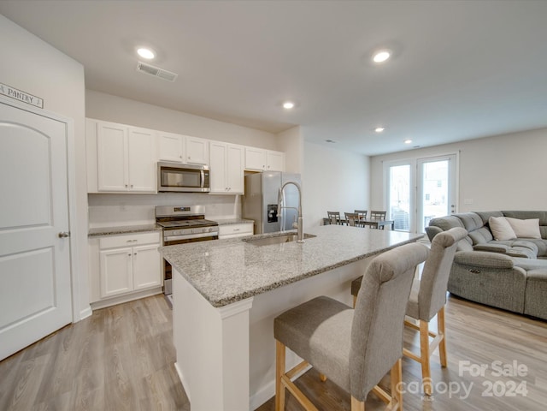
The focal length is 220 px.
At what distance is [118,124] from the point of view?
9.07 ft

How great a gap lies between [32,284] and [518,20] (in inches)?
184

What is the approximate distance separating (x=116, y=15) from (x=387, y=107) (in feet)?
11.3

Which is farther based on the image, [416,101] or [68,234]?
[416,101]

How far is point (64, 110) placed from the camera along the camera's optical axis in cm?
222

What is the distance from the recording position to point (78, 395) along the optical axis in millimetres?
1460

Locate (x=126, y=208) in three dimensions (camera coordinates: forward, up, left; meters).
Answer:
(3.10, -0.04, 2.07)

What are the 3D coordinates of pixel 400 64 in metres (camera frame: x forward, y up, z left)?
(2.31, 1.48, -1.34)

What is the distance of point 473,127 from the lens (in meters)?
4.36

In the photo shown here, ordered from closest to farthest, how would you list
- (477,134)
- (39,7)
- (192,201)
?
(39,7) → (192,201) → (477,134)

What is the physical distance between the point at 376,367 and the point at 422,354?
0.85m

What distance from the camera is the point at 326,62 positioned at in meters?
2.29

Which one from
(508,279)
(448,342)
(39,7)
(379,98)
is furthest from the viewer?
(379,98)

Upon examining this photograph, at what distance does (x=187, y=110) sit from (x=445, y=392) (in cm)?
427

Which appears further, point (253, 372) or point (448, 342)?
point (448, 342)

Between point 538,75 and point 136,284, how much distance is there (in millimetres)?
5404

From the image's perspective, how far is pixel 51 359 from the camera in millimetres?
1781

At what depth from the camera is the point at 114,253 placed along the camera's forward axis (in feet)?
8.55

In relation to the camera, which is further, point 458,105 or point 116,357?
point 458,105

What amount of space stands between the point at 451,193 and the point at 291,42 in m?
5.76

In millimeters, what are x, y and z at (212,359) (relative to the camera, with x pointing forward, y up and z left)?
(949, -665, 265)

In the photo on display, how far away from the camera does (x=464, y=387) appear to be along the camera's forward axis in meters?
1.52

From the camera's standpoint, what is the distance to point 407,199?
21.0 ft
